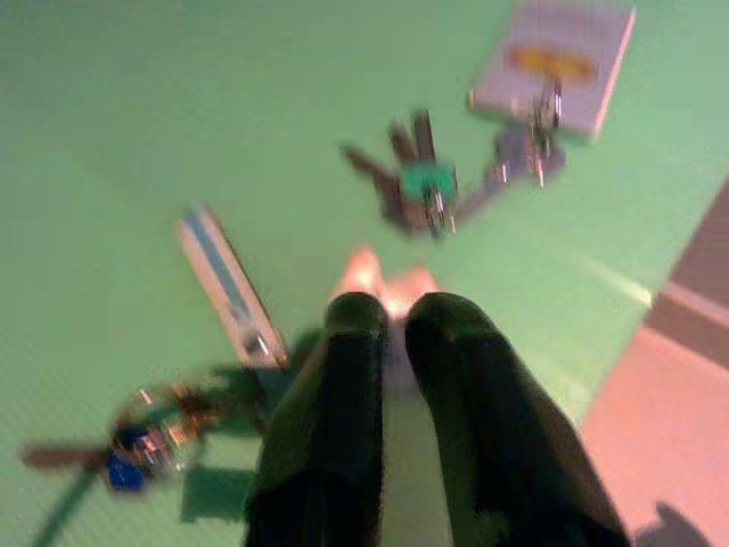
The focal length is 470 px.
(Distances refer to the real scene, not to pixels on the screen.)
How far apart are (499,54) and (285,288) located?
132mm

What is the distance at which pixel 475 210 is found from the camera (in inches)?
6.70

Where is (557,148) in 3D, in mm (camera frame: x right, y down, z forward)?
(72, -47, 176)

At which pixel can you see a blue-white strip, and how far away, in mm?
(228,286), 164 mm

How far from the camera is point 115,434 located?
15.3cm

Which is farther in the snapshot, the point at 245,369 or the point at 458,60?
the point at 458,60

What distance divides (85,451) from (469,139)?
0.18m

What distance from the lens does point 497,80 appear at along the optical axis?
7.39 inches

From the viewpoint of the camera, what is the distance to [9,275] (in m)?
0.18

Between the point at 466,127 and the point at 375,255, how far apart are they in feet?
0.21

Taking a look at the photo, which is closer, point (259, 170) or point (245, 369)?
point (245, 369)

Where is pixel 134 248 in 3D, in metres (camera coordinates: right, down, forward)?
(-0.090, -0.009, 0.178)

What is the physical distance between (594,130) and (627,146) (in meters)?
0.01

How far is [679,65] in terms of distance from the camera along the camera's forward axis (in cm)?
18.6

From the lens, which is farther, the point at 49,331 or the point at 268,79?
the point at 268,79

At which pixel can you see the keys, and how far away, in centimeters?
(419,184), 17.4 centimeters

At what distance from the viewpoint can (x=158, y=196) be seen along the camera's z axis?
0.613ft

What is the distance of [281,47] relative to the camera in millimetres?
216

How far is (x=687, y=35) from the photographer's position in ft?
0.62
